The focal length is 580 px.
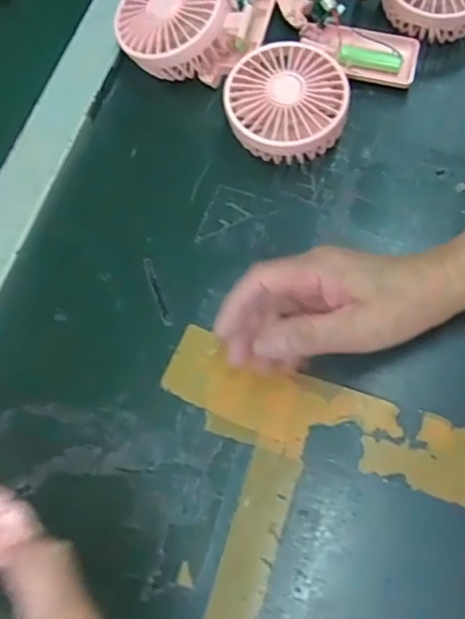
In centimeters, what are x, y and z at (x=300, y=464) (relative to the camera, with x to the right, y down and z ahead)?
(4.4, 9.2, 37.7)

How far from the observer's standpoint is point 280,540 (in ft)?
1.213

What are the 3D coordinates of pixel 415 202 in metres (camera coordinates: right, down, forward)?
(0.134, -0.078, 0.405)

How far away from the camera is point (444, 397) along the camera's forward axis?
1.221 feet

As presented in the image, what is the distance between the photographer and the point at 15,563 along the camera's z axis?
28.7 centimetres

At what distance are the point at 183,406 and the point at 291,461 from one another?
7.7 centimetres

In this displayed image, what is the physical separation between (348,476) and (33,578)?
177 mm

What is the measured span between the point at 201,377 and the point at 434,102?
0.268m

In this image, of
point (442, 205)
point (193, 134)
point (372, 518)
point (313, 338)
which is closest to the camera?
point (313, 338)

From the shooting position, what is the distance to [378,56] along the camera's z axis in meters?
0.422

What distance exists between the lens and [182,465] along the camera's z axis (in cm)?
38.9

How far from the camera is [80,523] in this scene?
1.283ft

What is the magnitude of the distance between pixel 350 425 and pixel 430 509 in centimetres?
6.6

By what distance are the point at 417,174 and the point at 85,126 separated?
0.256 m

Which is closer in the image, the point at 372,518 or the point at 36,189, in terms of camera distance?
the point at 372,518

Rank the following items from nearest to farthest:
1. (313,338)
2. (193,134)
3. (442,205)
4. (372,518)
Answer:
(313,338) → (372,518) → (442,205) → (193,134)

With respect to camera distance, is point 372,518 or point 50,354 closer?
point 372,518

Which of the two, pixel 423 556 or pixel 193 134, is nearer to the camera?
pixel 423 556

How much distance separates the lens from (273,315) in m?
0.367

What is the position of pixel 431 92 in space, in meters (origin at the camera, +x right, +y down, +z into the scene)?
(0.158, -0.172, 0.426)

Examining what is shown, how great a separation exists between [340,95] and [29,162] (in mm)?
238

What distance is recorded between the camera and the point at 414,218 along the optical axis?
1.314 feet

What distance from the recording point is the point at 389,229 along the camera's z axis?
0.400 meters
